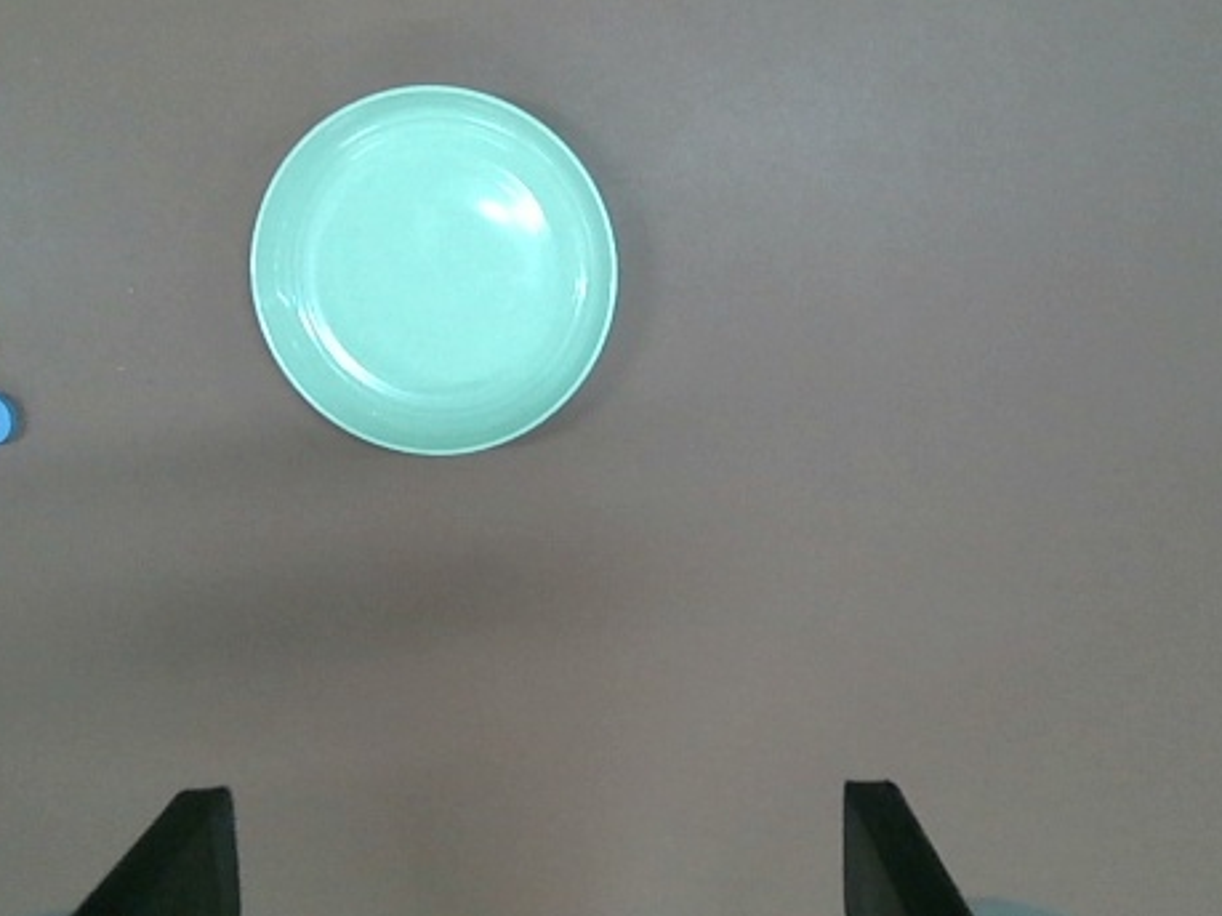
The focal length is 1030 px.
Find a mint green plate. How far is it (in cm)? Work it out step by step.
Pixel: (437, 267)
Edge pixels: (302, 139), (566, 402)
Size in the image = √((566 − 302)² + (402 − 139)²) = 373 px
Actual size ≈ 19.9 cm
Distance = focal length × actual size ÷ size in the image = 1030 × 19.9 ÷ 373 = 55.0 cm
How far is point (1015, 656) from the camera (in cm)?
62.3
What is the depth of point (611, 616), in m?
0.616
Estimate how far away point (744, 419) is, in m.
0.598
